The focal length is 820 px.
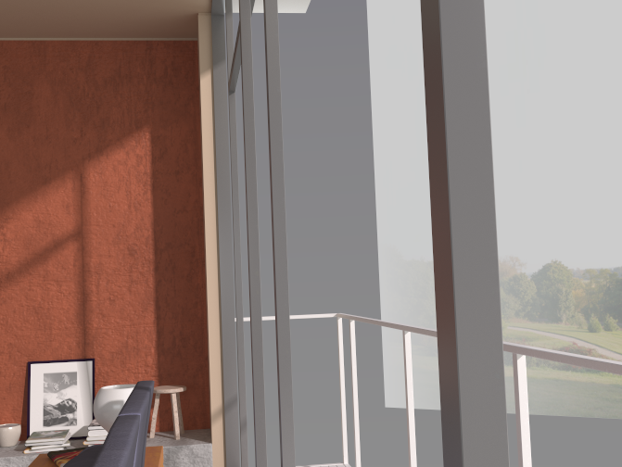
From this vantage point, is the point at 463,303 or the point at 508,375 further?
the point at 508,375

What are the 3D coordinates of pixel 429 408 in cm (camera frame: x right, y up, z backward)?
(328, -482, -2273)

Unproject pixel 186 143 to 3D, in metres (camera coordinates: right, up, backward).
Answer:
(-0.92, 0.67, -6.08)

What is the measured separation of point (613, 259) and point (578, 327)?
74.7 inches

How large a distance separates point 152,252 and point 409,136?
18.0m

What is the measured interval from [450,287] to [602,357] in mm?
21224

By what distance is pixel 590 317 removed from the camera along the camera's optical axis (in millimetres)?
20558

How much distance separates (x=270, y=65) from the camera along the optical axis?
2.35 m

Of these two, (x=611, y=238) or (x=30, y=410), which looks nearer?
(x=30, y=410)

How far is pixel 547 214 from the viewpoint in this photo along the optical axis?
2120 cm

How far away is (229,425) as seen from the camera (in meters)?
5.39

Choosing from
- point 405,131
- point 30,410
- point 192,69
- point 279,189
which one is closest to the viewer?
point 279,189

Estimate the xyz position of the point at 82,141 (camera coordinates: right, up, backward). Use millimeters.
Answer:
(-1667, 672, -5973)

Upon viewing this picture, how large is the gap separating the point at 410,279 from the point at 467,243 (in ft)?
74.5

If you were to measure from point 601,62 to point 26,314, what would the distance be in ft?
59.5

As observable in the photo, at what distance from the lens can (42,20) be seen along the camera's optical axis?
18.4 feet

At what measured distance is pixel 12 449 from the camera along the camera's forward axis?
17.9ft

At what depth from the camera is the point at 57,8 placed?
17.6ft

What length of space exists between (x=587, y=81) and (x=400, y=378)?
9.41 meters

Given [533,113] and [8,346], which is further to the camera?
[533,113]

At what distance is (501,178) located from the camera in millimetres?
21856

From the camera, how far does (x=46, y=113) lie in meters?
5.95

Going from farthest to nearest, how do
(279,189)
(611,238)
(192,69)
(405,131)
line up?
(405,131) > (611,238) > (192,69) > (279,189)
